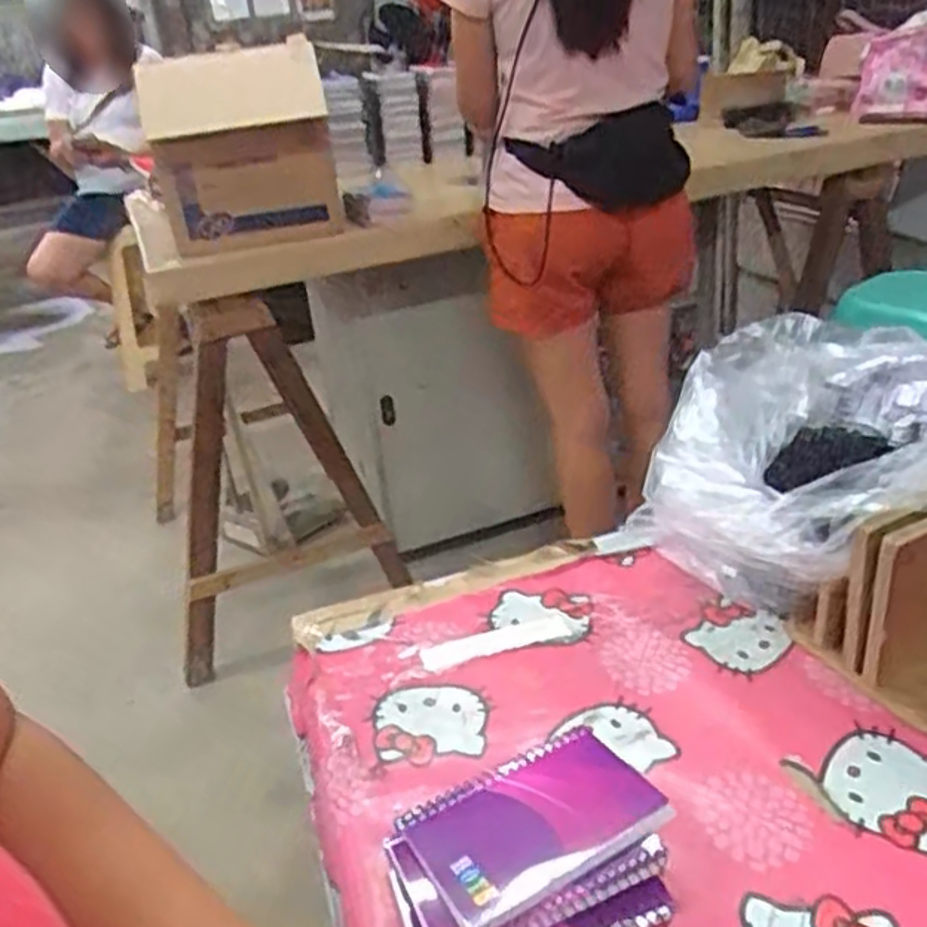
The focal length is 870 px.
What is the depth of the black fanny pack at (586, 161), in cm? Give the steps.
Endpoints: (507, 153), (671, 113)
Actual size ≈ 27.3 cm
Size in pixels = √((671 − 507)² + (153 − 113)²) = 169 px
Distance from the camera = focal length × actual size / size in pixels = 870 × 27.3 / 169 = 140.5 cm
